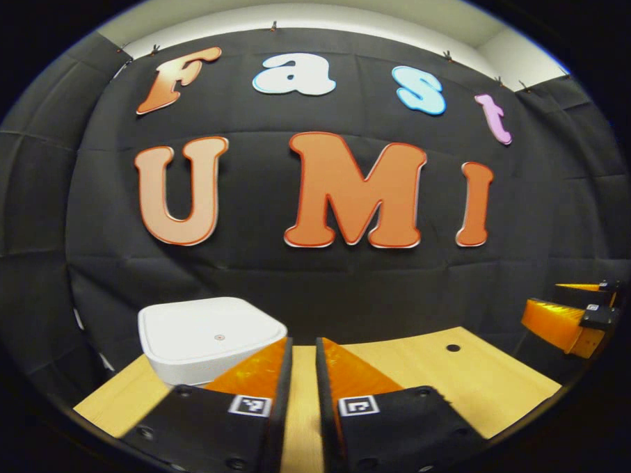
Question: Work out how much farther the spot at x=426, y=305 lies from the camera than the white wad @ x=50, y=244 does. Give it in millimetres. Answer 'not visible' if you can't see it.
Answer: not visible

